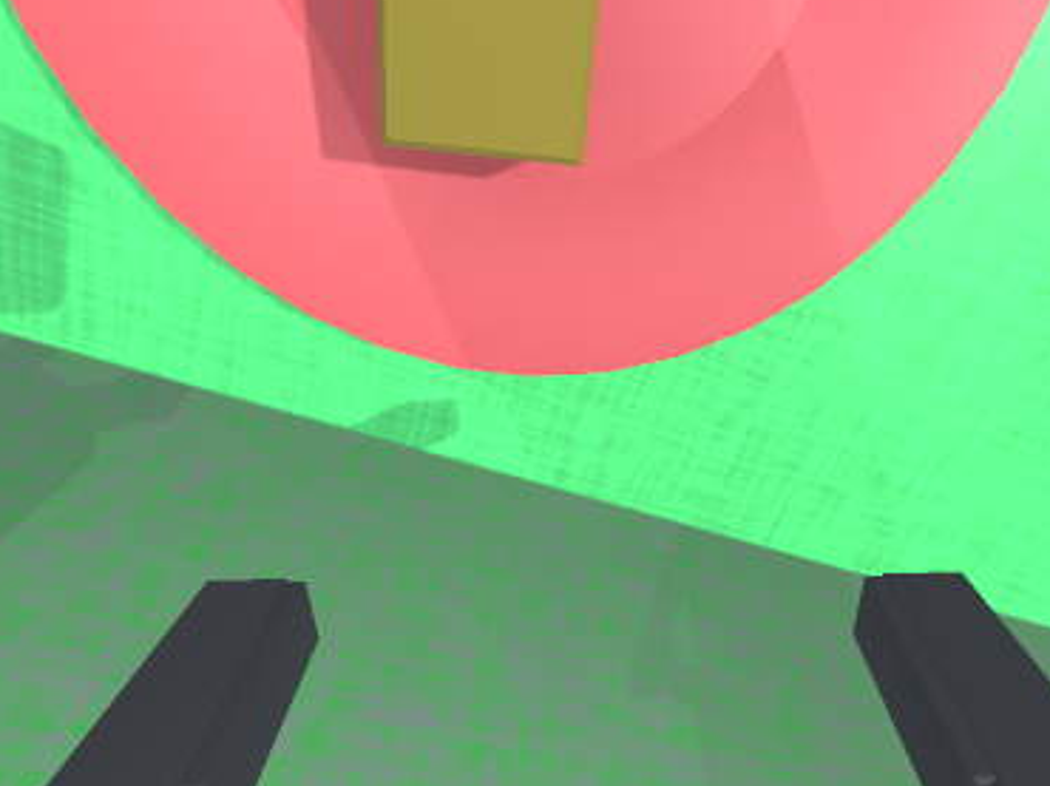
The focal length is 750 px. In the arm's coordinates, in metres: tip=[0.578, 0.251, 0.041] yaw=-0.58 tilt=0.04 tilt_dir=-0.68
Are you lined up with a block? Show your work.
Block: pixel (486, 29)
Where the gripper would land: (564, 309)
Offset right in the image ~ -0.013 m
Offset up in the image ~ 0.062 m
Image right, in the arm's axes = (cos(yaw), sin(yaw)) = (cos(-0.58), sin(-0.58)) = (0.836, -0.548)
Image up, in the arm's axes = (-sin(yaw), cos(yaw)) = (0.548, 0.836)
Move = offset right * image right + offset up * image up = -0.013 * (0.836, -0.548) + 0.062 * (0.548, 0.836) = (0.023, 0.059) m
Target = tip + move = (0.578, 0.251) + (0.023, 0.059) = (0.601, 0.310) m
Distance to move = sqrt(0.023**2 + 0.059**2) = 0.063 m
Lined up (within 0.02 m)? 0.063 >= 0.02, so no
